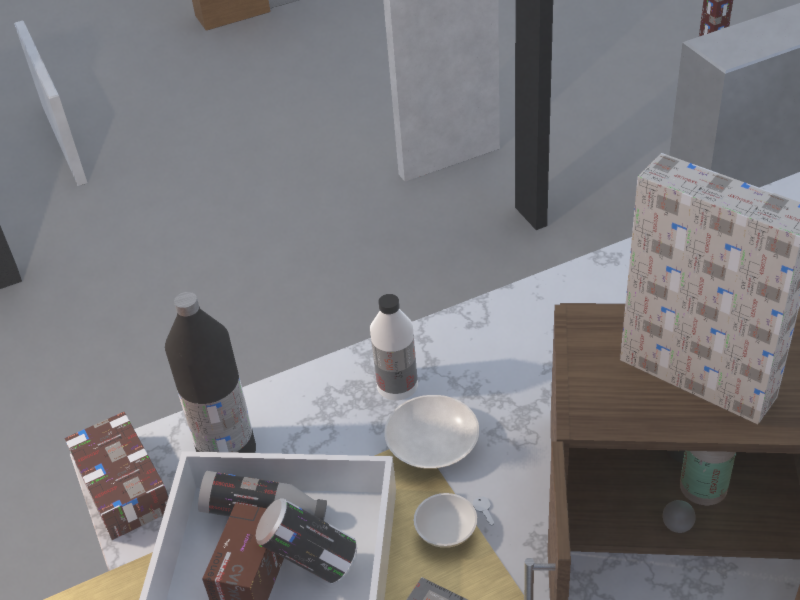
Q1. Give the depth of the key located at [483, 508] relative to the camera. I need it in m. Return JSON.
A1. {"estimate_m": 1.56}

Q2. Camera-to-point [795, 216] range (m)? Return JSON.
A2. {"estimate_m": 1.16}

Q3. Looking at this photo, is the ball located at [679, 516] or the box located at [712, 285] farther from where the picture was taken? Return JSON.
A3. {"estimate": "ball"}

